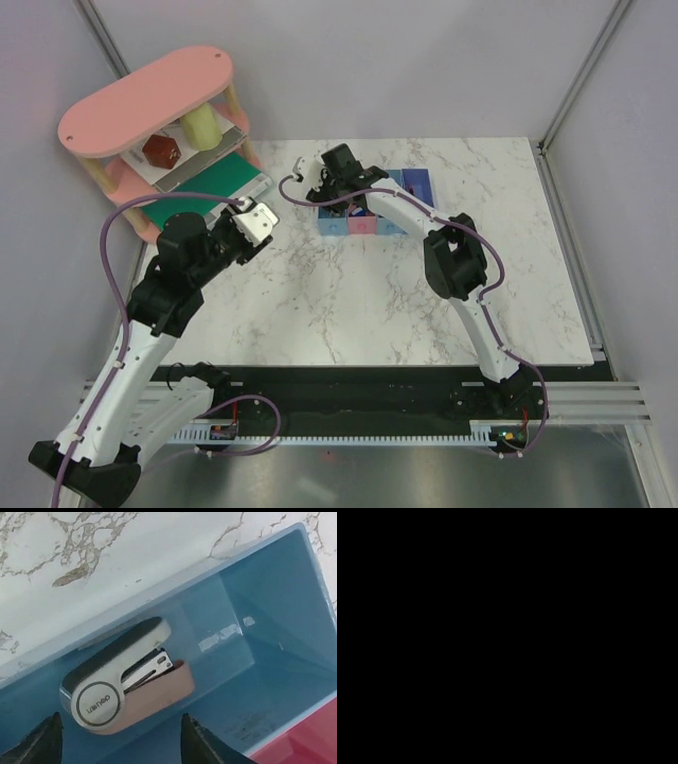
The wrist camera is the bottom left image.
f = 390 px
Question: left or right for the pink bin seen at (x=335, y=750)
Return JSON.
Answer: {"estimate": "right"}

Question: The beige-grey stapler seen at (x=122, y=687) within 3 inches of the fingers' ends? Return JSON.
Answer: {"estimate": true}

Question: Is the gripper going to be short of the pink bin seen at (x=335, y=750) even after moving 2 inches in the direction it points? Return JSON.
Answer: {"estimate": false}

